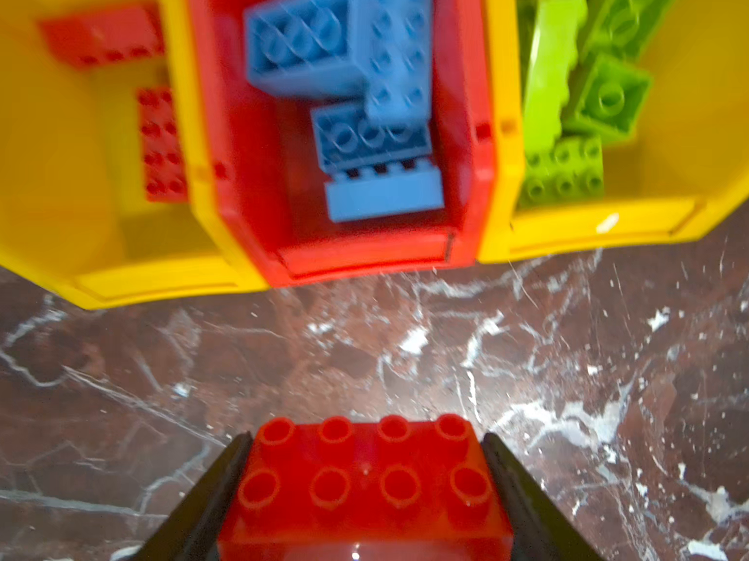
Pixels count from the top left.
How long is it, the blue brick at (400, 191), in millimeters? 64 millimeters.
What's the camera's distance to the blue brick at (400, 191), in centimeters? 18.1 centimeters.
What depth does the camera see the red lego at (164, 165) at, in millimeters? 200 millimeters.
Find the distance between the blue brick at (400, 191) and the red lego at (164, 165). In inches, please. 5.7 inches.
